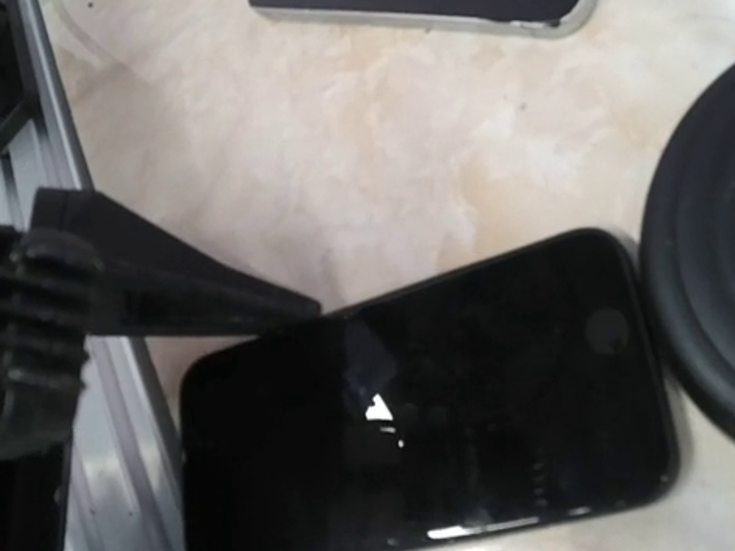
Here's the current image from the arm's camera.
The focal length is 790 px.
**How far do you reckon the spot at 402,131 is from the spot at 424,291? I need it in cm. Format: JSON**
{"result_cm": 6.1}

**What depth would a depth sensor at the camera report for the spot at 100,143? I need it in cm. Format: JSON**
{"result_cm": 34.9}

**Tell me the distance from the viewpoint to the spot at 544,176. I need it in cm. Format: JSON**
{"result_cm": 21.9}

